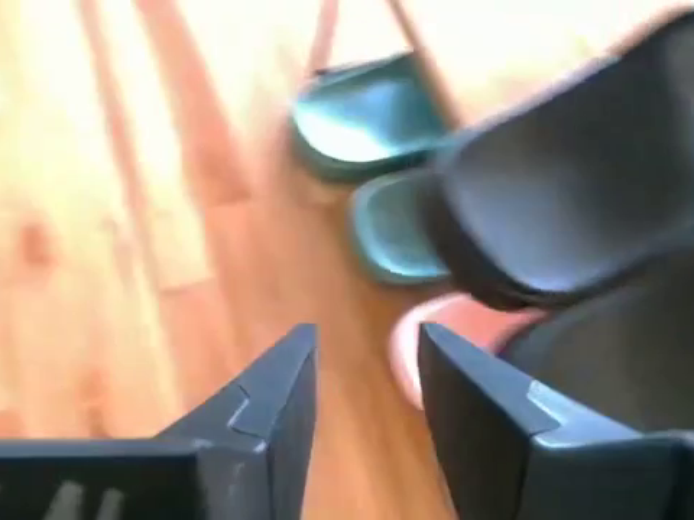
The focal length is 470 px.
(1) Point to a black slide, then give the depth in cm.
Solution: (x=610, y=145), 20.8 centimeters
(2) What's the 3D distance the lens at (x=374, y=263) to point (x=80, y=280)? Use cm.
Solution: I can't see the lens here.
